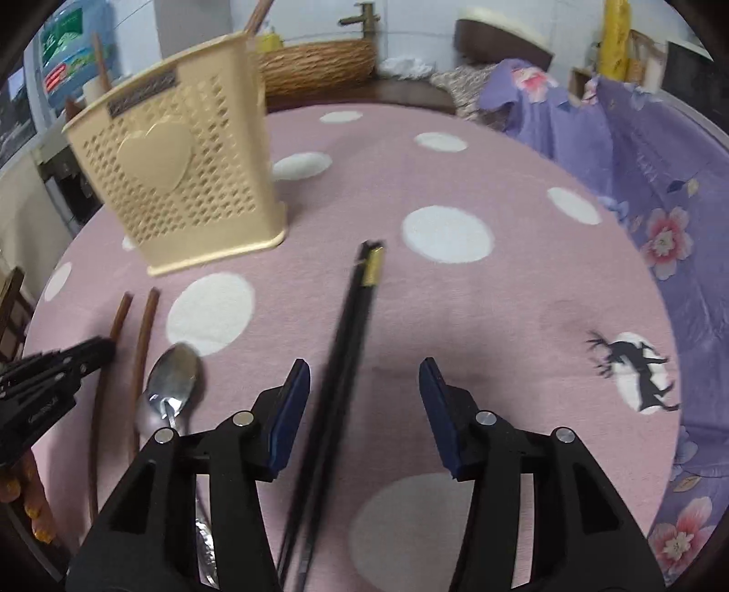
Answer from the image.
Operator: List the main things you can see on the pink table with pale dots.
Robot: Cream perforated holder, black sticks, brown sticks, metal spoons.
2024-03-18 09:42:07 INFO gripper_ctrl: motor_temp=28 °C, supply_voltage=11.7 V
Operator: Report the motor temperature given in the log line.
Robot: The logged motor temperature is 28 °C.
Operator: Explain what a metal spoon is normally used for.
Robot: A metal spoon is normally used for eating, stirring or serving food.
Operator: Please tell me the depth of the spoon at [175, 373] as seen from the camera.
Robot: 5.2 inches
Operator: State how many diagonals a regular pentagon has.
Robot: A regular pentagon has five diagonals.
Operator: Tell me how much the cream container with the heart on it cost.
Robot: Can't tell from the photo.
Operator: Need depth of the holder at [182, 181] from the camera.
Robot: 5.6 inches
